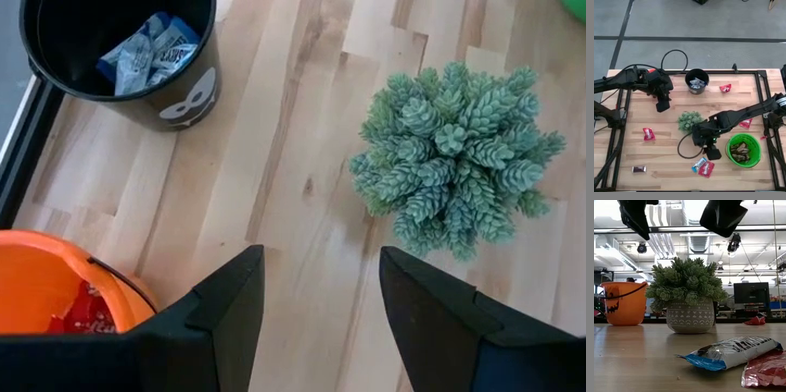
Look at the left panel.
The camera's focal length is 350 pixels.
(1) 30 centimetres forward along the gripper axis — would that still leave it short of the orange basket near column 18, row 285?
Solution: No.
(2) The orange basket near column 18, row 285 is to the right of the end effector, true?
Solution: No.
